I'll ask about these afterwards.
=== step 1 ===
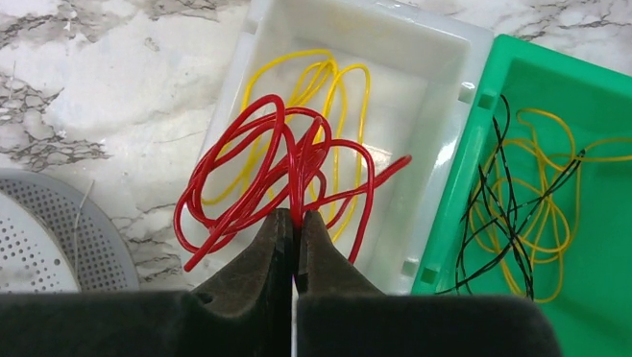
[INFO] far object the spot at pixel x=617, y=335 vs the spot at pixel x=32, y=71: The spot at pixel x=32, y=71.
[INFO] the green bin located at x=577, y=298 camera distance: 25.0 centimeters.
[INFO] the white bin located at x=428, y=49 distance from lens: 22.2 centimeters.
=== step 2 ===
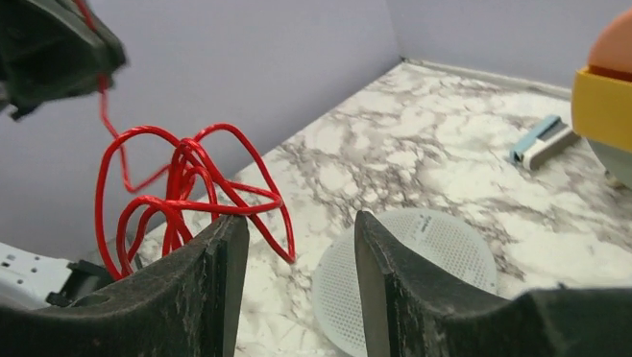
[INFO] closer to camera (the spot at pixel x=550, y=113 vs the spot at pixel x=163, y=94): The spot at pixel x=550, y=113.
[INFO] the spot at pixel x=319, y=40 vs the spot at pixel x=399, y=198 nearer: The spot at pixel x=399, y=198.
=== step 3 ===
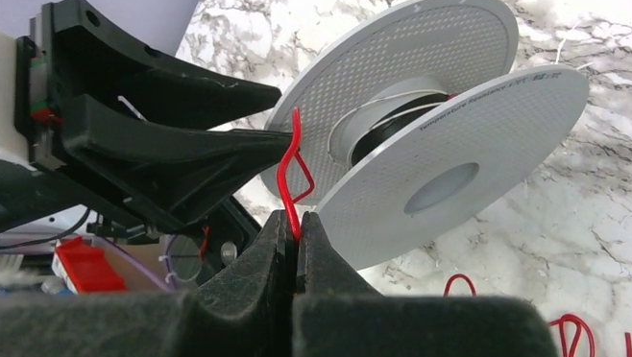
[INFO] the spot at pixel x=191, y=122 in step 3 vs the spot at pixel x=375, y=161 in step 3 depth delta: 5.5 centimeters.
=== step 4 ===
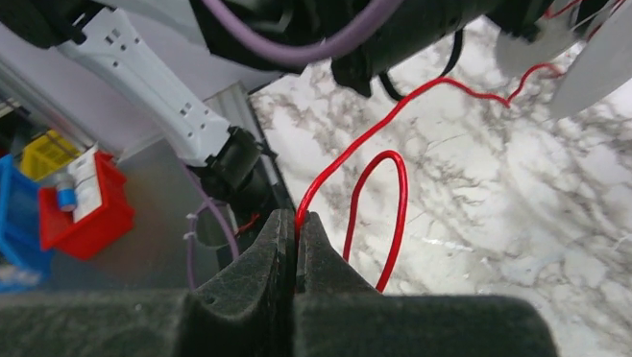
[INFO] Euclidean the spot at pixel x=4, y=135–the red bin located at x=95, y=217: 203.9 centimeters.
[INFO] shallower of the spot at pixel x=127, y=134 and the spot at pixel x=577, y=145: The spot at pixel x=577, y=145.
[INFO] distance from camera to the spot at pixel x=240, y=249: 59.5 centimeters.
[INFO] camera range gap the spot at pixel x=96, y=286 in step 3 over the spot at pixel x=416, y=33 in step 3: 43.9 centimeters.
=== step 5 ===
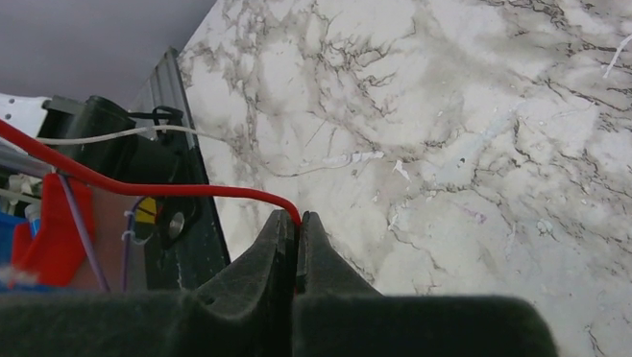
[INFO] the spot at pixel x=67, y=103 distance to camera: 41.3 centimeters.
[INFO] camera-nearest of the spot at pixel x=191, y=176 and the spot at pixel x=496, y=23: The spot at pixel x=496, y=23.
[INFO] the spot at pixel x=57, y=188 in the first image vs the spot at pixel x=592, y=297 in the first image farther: The spot at pixel x=57, y=188 in the first image.
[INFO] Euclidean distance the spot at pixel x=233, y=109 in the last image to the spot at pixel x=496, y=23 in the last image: 29.8 centimeters.
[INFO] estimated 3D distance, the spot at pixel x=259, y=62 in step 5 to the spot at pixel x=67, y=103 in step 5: 20.2 centimeters.
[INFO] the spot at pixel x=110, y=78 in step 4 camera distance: 41.1 centimeters.
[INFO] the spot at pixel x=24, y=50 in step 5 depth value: 62.9 centimeters.
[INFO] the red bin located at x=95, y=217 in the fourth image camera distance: 63.7 centimeters.
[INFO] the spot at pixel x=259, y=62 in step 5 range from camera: 46.8 centimeters.
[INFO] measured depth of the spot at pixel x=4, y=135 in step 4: 217.1 centimeters.
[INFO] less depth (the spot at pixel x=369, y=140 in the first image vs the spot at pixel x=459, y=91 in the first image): The spot at pixel x=459, y=91 in the first image.
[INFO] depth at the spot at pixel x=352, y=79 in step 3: 21.3 centimeters.
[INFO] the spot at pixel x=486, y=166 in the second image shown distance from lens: 62.5 centimeters.
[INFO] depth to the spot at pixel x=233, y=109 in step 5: 47.5 centimeters.
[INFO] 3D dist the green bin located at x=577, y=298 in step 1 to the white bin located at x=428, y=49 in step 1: 17.4 centimeters.
